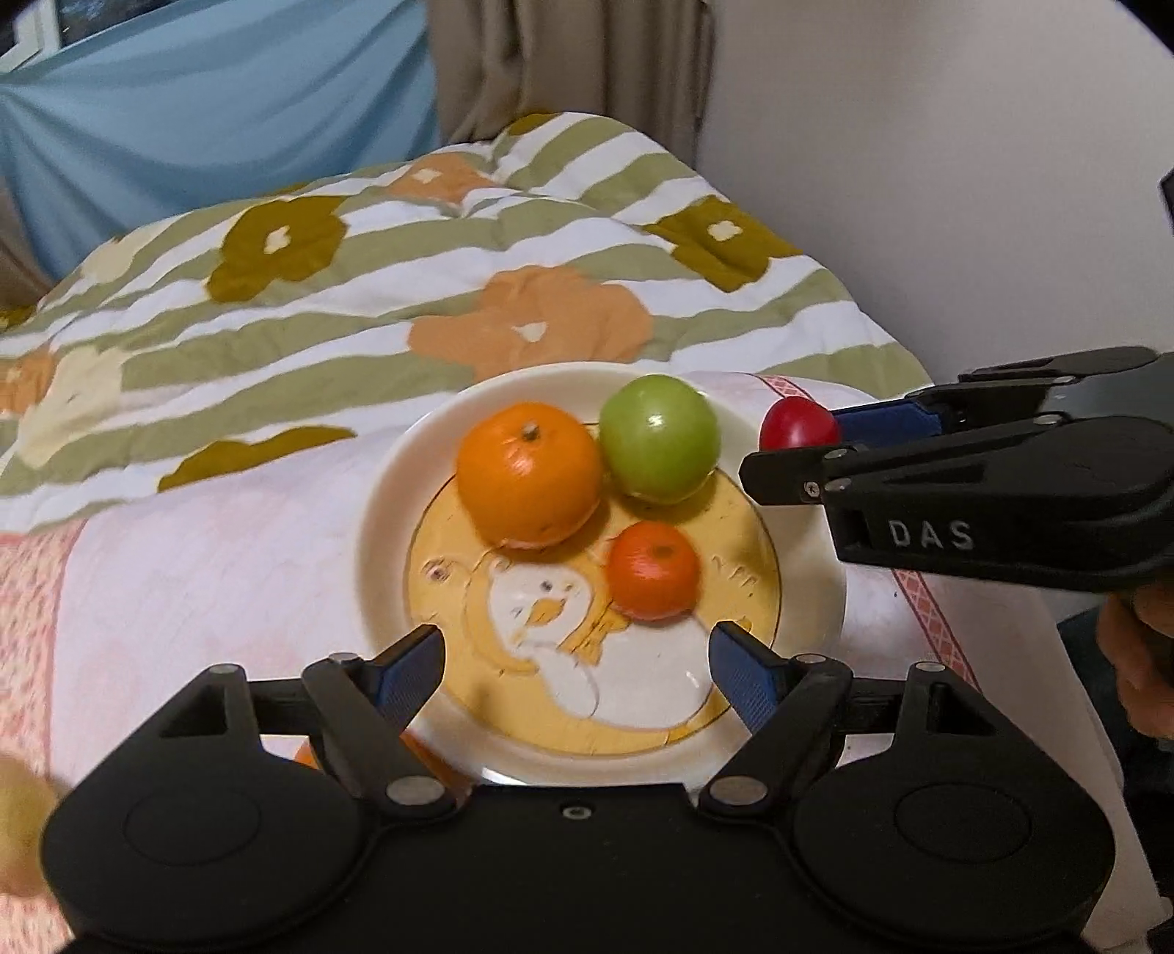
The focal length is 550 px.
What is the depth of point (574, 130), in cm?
84.2
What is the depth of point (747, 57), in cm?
83.2
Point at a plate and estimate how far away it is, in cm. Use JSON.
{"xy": [422, 568], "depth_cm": 22.9}
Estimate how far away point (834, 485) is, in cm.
11.8
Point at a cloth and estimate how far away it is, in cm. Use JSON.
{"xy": [633, 61], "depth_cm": 94.5}
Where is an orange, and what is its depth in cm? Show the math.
Pixel: (527, 465)
Edges: (465, 509), (596, 444)
Size in the image = √((596 - 465)² + (509 - 444)²) = 146 px
True size ≈ 5.9 cm
Distance = focal length × true size / size in the image = 550 × 5.9 / 146 = 22.2 cm
